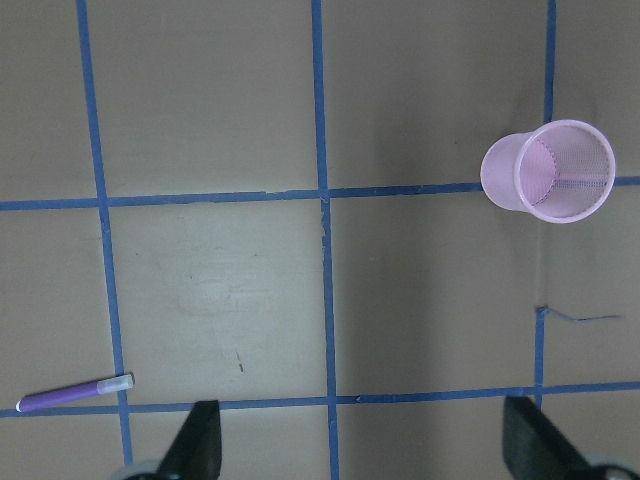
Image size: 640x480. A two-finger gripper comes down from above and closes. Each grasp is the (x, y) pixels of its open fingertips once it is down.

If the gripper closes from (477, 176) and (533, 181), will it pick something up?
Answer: Yes

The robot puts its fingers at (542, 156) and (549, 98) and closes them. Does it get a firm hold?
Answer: Yes

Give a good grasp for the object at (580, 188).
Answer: [[514, 219], [525, 121]]

